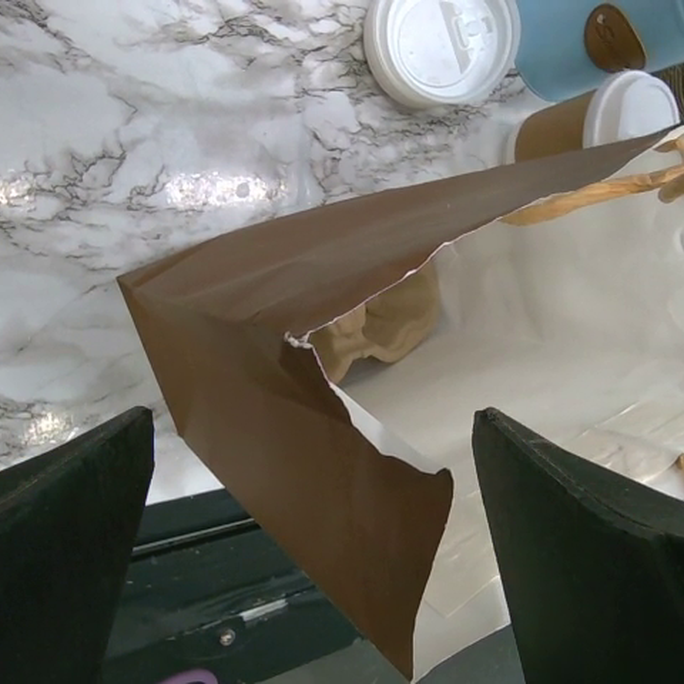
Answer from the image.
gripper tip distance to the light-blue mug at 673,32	39.4 cm
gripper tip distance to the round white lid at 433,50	33.9 cm
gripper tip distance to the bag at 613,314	20.4 cm
